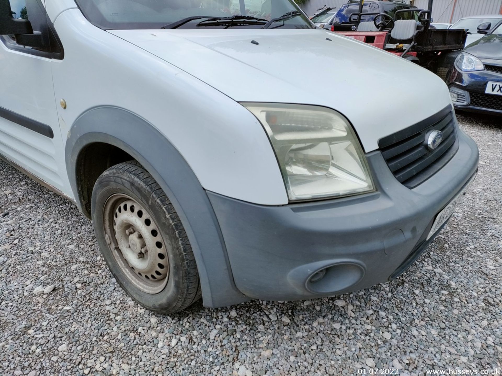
- the headlight lens @ (314,150) camera range: 1.74m
- farthest of the black tyre @ (144,239) and the grey front bumper @ (338,232): the black tyre
- the windscreen wiper @ (213,18) distance from viewpoint: 2.38m
- nearer the camera, the wheel arch @ (166,175) or the white number plate @ (448,210): the wheel arch
- depth of the surface at (58,103): 2.20m
- the surface at (223,3) camera depth: 2.56m
